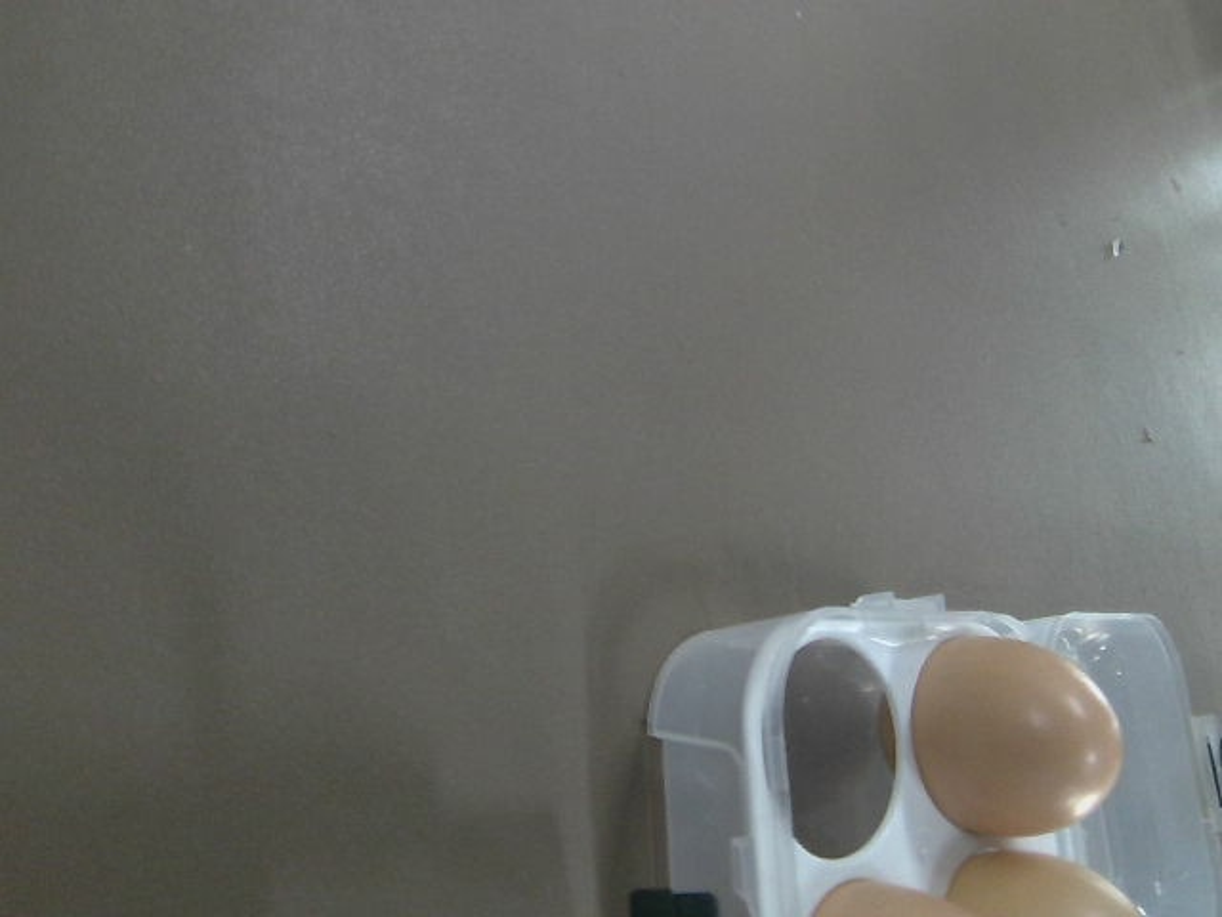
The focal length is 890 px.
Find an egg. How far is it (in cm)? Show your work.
Location: (1016, 734)
Edge pixels: (1016, 640), (1016, 835)
Size in the image = 835 − 640 = 195 px
True size ≈ 4.0 cm
Depth = focal length × true size ÷ size in the image = 890 × 4.0 ÷ 195 = 18.3 cm
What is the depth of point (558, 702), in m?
0.178
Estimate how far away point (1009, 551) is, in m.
0.295
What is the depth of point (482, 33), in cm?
20.5
